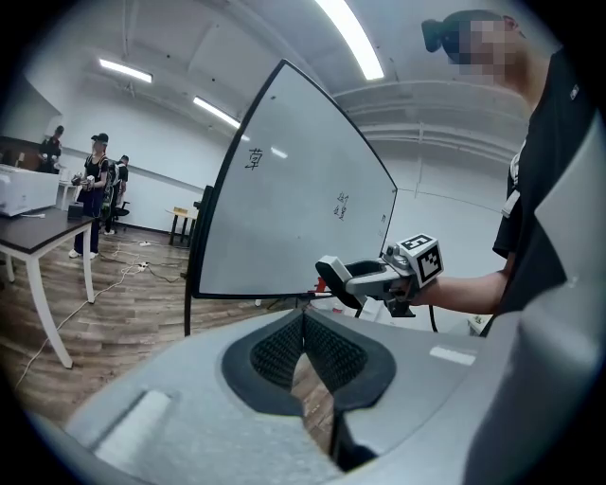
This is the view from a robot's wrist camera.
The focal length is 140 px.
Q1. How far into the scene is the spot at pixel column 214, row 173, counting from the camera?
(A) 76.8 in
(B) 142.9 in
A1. B

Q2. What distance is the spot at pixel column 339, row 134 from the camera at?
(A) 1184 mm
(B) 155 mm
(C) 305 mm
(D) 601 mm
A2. D

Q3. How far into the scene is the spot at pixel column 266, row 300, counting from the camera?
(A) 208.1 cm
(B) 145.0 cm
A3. A

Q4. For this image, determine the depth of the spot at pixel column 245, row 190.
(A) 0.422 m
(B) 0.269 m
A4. A

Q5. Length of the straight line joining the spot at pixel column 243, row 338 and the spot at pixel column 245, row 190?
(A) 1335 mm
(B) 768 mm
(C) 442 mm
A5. C

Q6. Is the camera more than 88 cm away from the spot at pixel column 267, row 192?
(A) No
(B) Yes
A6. A

